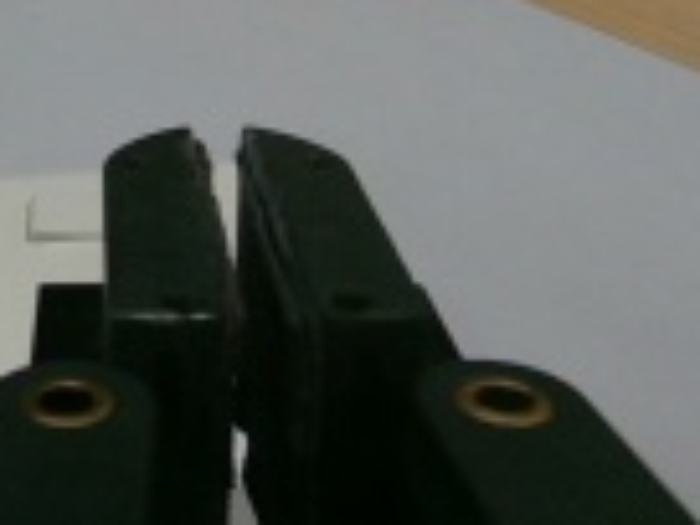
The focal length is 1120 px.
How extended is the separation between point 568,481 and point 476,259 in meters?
0.217

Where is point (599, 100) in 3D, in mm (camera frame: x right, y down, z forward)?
(67, -46, 326)

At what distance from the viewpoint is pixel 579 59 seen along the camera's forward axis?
0.338 meters

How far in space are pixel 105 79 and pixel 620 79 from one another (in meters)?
0.146

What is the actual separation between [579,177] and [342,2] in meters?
0.097

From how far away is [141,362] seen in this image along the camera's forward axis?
7.7 cm

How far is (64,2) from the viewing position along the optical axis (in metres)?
0.346

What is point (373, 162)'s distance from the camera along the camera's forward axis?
30.4cm

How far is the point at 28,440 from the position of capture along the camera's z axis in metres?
0.066

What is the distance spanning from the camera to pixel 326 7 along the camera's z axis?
0.349 metres

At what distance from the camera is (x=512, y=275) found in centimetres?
28.1

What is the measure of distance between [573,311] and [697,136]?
0.074 meters

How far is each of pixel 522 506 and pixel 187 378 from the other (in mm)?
24

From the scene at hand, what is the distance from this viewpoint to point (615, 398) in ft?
0.850

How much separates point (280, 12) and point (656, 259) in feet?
0.438

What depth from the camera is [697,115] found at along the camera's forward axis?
32.4 cm

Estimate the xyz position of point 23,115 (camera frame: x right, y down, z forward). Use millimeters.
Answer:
(-93, -42, 309)

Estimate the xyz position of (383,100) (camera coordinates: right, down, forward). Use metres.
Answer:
(0.008, -0.046, 0.321)
